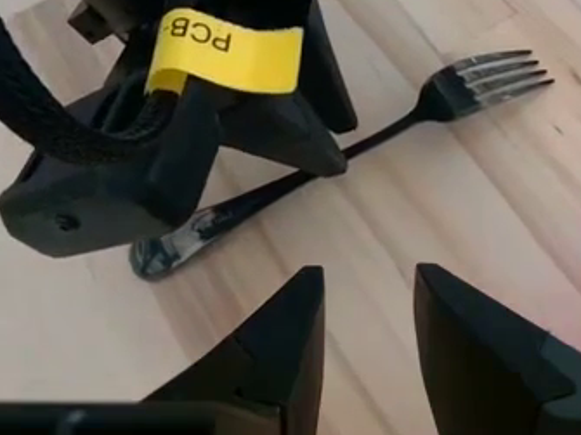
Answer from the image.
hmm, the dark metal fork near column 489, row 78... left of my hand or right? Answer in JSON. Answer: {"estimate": "right"}
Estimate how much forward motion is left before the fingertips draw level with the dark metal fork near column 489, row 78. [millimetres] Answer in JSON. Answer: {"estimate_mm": 153}
